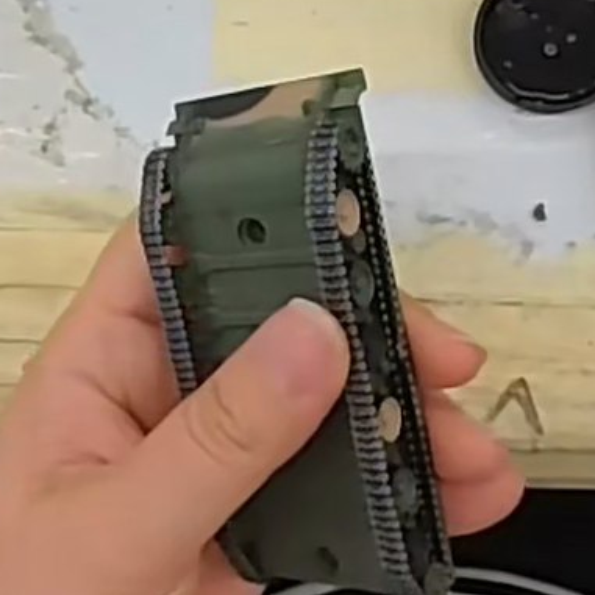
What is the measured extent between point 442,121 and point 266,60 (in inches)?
1.82

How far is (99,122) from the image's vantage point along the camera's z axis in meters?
0.268

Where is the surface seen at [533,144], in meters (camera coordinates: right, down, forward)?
(0.057, -0.037, 0.267)

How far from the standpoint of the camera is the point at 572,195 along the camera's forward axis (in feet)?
0.874

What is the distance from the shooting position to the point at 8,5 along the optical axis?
0.269 metres

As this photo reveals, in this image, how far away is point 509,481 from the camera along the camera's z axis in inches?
8.16

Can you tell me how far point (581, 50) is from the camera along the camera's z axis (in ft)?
0.874

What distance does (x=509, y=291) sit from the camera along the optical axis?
26.6 cm

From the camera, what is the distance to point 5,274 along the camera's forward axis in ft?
0.868

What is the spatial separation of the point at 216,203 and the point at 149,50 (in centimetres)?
8.6

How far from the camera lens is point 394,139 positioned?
0.881 ft

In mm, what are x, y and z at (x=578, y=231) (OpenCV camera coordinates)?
(66, -16, 266)

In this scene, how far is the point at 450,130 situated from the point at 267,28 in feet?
0.171

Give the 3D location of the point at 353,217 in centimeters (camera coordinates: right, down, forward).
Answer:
(0.9, -1.4, 18.6)

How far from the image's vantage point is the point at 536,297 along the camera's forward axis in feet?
0.873

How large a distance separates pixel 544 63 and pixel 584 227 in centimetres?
4.1

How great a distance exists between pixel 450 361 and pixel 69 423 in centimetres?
7.3

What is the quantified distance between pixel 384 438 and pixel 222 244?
45 mm
